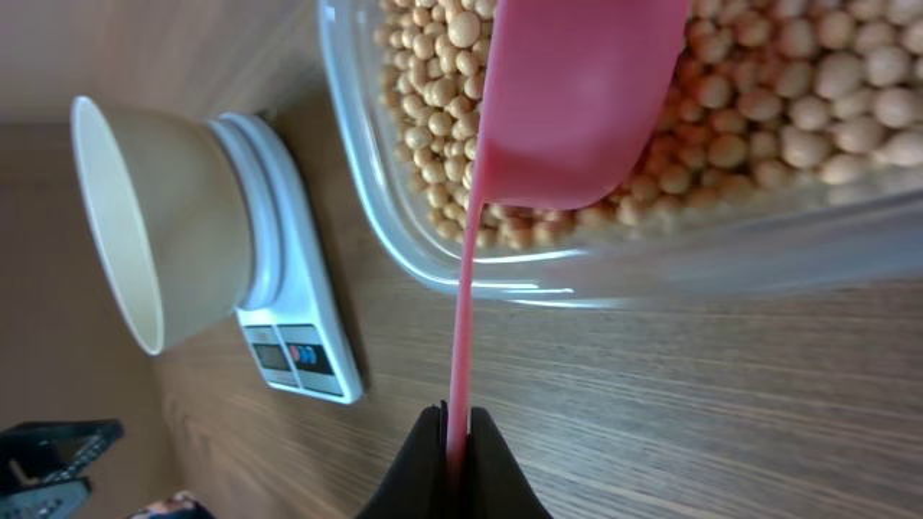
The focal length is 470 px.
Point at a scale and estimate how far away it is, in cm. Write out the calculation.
Position in the image: (286, 310)
Endpoints: (230, 114), (313, 395)
Size in the image = √((313 - 230)² + (395 - 114)²) = 293 px
Physical size ≈ 21.0 cm
Depth = focal length · physical size / size in the image = 470 · 21.0 / 293 = 33.7 cm
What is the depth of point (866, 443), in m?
0.130
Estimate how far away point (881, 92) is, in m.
0.082
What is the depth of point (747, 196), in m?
0.099
